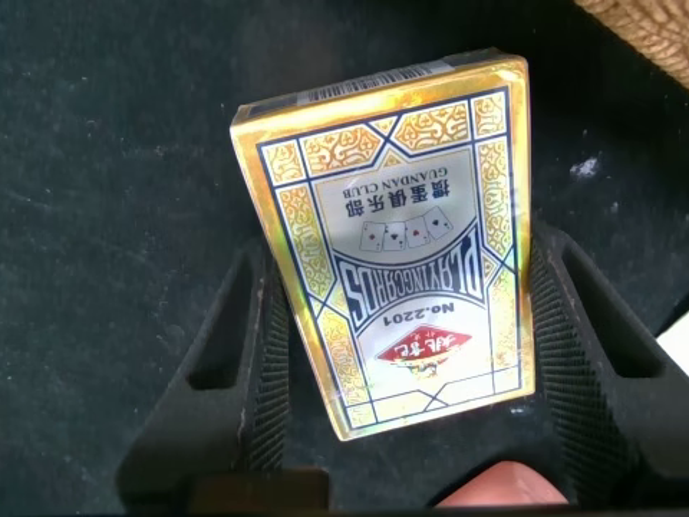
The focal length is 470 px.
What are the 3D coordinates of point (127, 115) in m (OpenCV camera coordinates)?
(-0.048, -0.032, 0.104)

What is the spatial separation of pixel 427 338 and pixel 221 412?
0.189 feet

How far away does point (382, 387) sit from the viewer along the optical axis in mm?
121

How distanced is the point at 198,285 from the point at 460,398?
0.077m

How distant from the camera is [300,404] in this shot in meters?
0.153

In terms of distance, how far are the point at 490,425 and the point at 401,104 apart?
4.96 inches

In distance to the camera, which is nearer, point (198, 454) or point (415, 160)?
point (198, 454)

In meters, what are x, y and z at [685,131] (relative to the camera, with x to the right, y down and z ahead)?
(0.090, -0.033, 0.117)

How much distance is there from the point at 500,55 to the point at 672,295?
0.335 feet

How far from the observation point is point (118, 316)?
130 mm

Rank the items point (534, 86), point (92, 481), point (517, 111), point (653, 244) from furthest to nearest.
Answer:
1. point (92, 481)
2. point (653, 244)
3. point (534, 86)
4. point (517, 111)

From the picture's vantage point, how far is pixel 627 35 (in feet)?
0.329

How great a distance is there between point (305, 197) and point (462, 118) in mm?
35

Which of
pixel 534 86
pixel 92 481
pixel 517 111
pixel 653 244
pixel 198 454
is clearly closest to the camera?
pixel 198 454

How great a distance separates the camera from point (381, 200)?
95mm

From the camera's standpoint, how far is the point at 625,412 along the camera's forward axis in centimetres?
6.7

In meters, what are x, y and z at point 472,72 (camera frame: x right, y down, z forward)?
(0.024, -0.035, 0.085)

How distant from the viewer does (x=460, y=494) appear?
17.6 centimetres

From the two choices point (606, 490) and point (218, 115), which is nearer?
point (606, 490)

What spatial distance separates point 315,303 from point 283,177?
3.1 centimetres

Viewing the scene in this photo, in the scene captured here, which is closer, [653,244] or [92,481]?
[653,244]

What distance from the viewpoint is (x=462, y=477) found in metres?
0.178

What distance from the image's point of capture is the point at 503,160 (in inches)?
3.64
